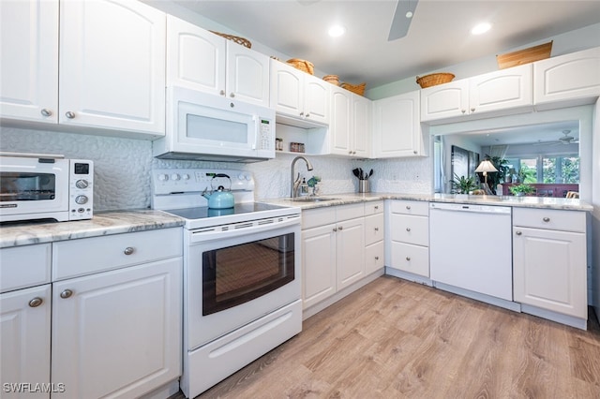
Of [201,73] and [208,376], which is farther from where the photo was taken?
[201,73]

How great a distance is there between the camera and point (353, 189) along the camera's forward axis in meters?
3.74

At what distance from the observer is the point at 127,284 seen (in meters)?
1.19

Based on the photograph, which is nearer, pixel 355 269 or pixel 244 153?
pixel 244 153

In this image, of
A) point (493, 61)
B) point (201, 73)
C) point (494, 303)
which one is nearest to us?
point (201, 73)

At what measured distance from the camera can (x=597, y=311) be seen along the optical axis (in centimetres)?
205

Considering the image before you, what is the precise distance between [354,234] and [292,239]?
934 millimetres

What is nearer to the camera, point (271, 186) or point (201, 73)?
point (201, 73)

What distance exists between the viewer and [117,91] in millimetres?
1447

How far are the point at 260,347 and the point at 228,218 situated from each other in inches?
33.4

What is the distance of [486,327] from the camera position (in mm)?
1994

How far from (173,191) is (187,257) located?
715 mm

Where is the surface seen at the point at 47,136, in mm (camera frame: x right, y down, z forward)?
(-1441, -361, 1496)

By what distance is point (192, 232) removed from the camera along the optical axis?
1.33 metres

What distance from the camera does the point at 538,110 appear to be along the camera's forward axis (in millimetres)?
2479

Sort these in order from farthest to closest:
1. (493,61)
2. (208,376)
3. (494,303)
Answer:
(493,61) → (494,303) → (208,376)

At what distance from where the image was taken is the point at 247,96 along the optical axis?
6.61ft

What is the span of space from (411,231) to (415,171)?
3.13ft

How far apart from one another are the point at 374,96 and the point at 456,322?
2969 millimetres

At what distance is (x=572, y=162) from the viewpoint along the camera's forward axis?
244 centimetres

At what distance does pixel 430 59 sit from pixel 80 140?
329 centimetres

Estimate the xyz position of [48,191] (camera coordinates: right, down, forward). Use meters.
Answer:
(-1.15, -0.04, 1.20)

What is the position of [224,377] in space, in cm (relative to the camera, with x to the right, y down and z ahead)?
(-42, 100, 146)
